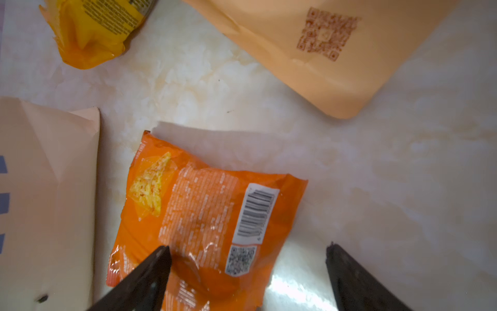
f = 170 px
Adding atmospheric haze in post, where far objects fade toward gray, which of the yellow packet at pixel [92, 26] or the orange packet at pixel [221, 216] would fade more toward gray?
The yellow packet
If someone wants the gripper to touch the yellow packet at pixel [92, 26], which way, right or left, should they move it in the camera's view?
Left
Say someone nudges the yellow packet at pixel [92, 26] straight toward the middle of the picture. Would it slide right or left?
Right
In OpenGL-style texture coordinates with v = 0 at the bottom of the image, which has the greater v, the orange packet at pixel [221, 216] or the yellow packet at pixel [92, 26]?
The yellow packet
